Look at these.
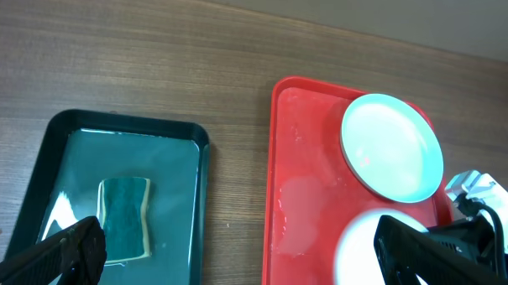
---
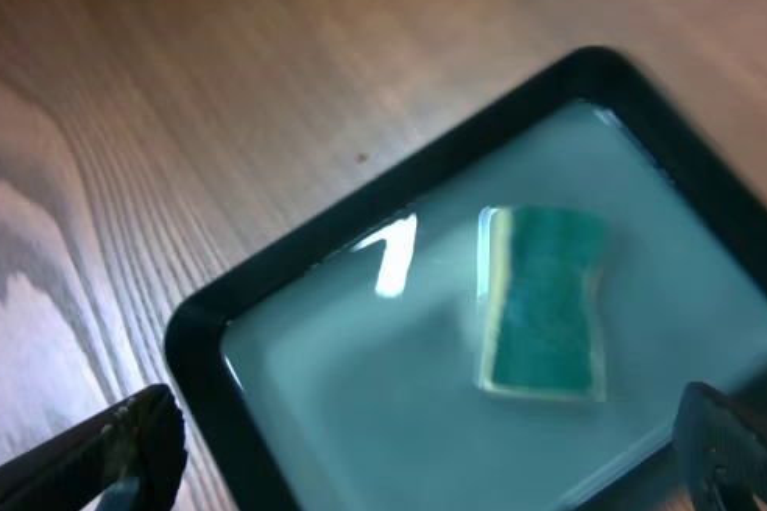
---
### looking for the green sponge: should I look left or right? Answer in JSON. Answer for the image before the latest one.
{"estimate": "left"}

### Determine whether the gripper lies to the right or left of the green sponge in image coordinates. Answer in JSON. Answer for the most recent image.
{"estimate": "left"}

